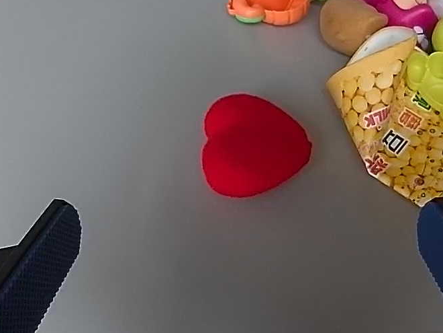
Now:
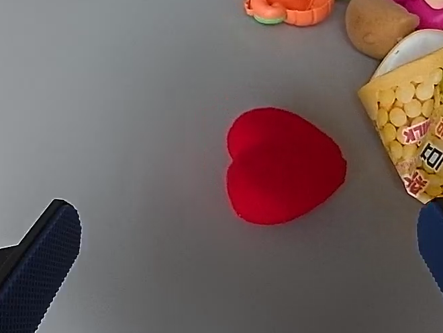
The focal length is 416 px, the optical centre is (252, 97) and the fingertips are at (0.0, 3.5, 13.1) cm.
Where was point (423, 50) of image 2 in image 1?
[386, 45]
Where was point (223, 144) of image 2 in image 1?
[200, 127]
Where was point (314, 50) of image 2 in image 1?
[289, 47]
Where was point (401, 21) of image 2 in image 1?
[369, 20]
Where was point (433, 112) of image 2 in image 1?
[395, 101]
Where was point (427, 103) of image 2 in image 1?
[386, 91]
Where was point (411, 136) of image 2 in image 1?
[371, 121]
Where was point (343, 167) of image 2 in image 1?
[308, 148]
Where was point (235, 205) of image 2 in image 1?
[210, 179]
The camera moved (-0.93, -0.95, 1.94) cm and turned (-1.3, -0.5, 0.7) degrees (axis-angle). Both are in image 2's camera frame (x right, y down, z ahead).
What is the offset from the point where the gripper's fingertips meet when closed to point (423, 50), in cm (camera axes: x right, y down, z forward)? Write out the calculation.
Same point in image 1: (386, 45)
Lens distortion: too large to triangulate
Estimated depth ≈ 18.3 cm
Right of the camera ≈ 8.0 cm
Down from the camera ≈ -2.2 cm
From the fingertips = (right, down, depth) - fingertips = (8.0, -2.2, 18.3) - (0.0, 3.5, 13.1) = (8.0, -5.7, 5.2) cm
Between the fingers? no
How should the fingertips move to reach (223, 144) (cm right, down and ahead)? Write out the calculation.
Same point in image 1: (200, 127)
Lens distortion: small
With the camera's turn undone = (200, 127) rotated by (1.3, 0.5, -0.7) degrees = (204, 118)
Disparity in y = 118 - 144 = -26 px
Pixels from centre = 118 - 97 = 21 px
Depth = (focal length · move down - pixels from centre · move ahead) / disparity = (416 · (-0.95) - 21 · 1.94) / (-26) = (-395.2 - 40.74) / (-26) = -435.94 / (-26) = 16.8 cm
Right of the camera = (x - centre x) · depth / focal length = (223 - 252) · 16.8 / 416 = -1.2 cm
Down from the camera = (y - centre y) · depth / focal length = (144 - 97) · 16.8 / 416 = 1.9 cm
From the fingertips = (right, down, depth) - fingertips = (-1.2, 1.9, 16.8) - (0.0, 3.5, 13.1) = (-1.2, -1.6, 3.7) cm
Between the fingers? no
